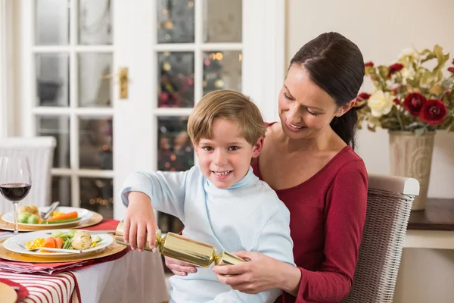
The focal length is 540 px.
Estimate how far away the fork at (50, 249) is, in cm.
123.0
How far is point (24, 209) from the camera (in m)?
1.67
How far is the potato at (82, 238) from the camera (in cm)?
126.4
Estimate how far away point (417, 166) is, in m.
2.33
